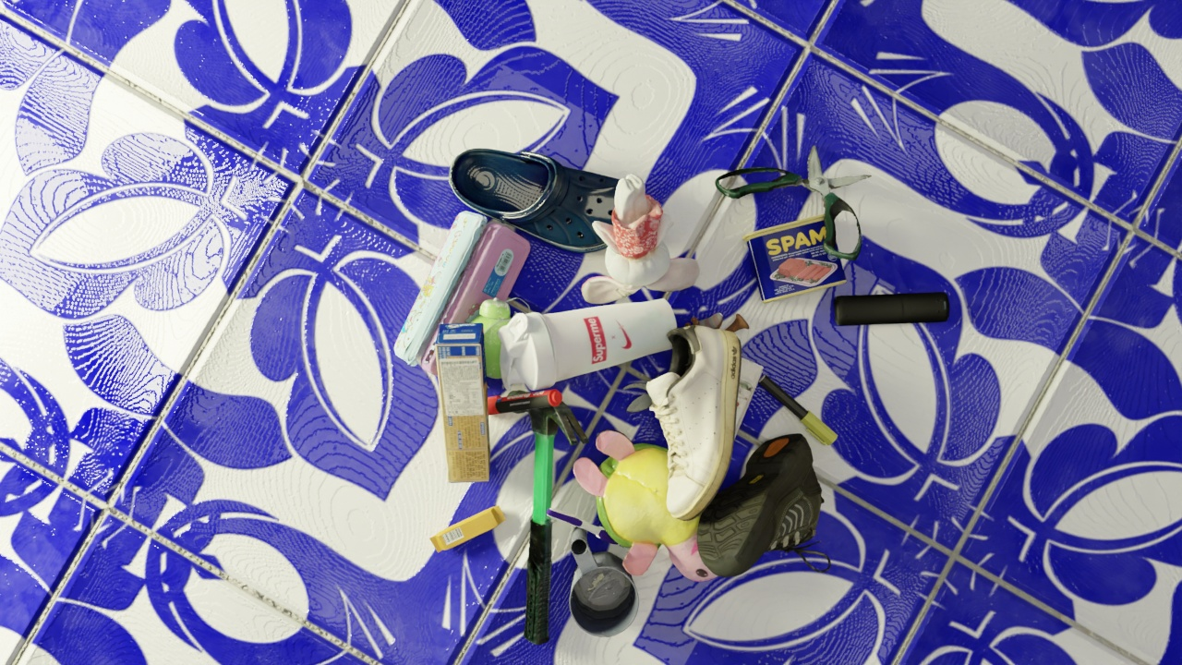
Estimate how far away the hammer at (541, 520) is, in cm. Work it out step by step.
Edge pixels: (530, 392), (546, 642)
Real size across the view ~ 32.0 cm
Apparent size = sqrt((546 - 530)**2 + (642 - 392)**2) = 251 px
Focal length ~ 850 px
Distance = focal length * real size / apparent size = 850 * 32.0 / 251 = 108.4 cm
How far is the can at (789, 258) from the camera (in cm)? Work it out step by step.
Edge pixels: (757, 282), (841, 260)
Real size across the view ~ 11.3 cm
Apparent size = sqrt((841 - 757)**2 + (282 - 260)**2) = 87 px
Distance = focal length * real size / apparent size = 850 * 11.3 / 87 = 110.4 cm
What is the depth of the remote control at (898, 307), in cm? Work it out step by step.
Edge pixels: (834, 310), (949, 307)
Real size across the view ~ 15.3 cm
Apparent size = sqrt((949 - 834)**2 + (310 - 307)**2) = 115 px
Distance = focal length * real size / apparent size = 850 * 15.3 / 115 = 113.1 cm
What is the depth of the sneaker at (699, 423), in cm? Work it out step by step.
Edge pixels: (698, 324), (680, 519)
Real size across the view ~ 23.5 cm
Apparent size = sqrt((698 - 680)**2 + (519 - 324)**2) = 196 px
Distance = focal length * real size / apparent size = 850 * 23.5 / 196 = 101.9 cm
